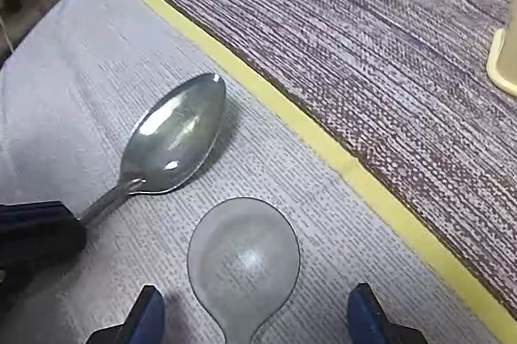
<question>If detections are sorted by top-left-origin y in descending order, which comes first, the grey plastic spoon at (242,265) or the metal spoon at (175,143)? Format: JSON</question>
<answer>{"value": "the grey plastic spoon"}</answer>
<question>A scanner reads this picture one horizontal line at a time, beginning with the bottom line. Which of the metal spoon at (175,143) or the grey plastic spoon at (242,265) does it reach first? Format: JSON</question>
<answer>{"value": "the grey plastic spoon"}</answer>
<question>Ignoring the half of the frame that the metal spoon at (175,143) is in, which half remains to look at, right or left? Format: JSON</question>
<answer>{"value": "right"}</answer>
